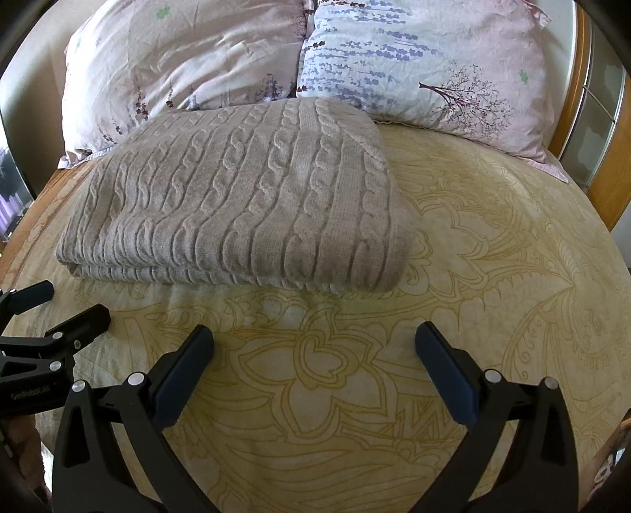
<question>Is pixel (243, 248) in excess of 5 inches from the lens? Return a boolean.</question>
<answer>false</answer>
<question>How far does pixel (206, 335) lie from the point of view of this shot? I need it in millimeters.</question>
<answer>101 millimeters</answer>
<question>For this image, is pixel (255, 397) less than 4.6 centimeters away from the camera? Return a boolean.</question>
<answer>false</answer>
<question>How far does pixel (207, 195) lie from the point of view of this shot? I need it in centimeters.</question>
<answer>12.3 centimeters</answer>
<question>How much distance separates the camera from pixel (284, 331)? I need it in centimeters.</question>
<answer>11.4 centimeters</answer>
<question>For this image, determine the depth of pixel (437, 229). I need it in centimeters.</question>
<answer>15.7 centimeters</answer>
